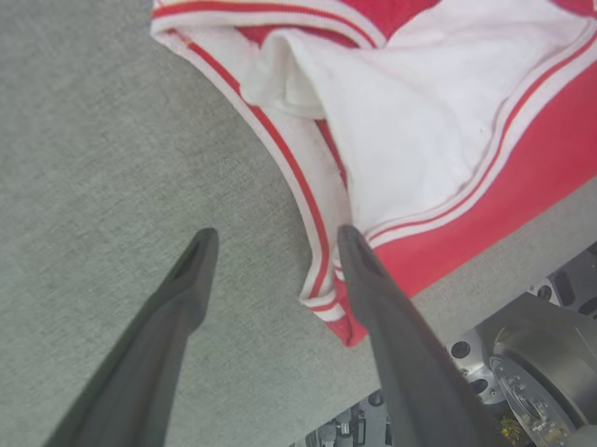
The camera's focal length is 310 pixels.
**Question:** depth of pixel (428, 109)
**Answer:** Around 11.8 centimetres

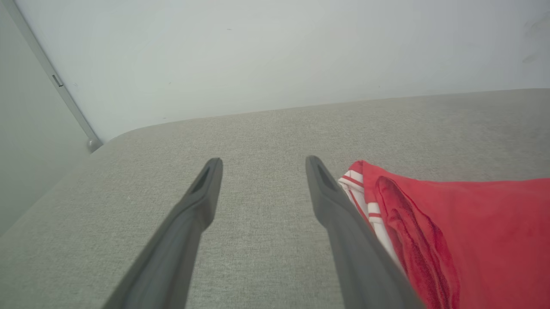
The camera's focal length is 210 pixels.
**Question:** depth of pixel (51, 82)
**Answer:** Around 59.7 centimetres

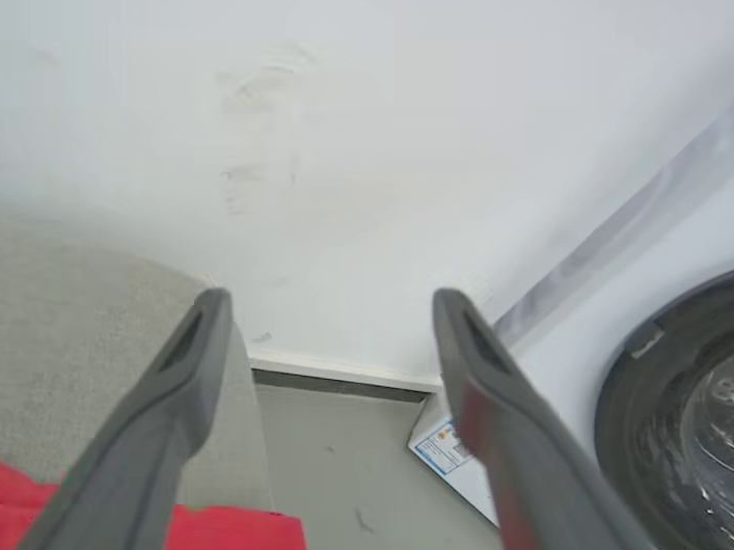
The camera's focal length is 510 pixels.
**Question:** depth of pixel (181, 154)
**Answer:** Around 50.9 centimetres

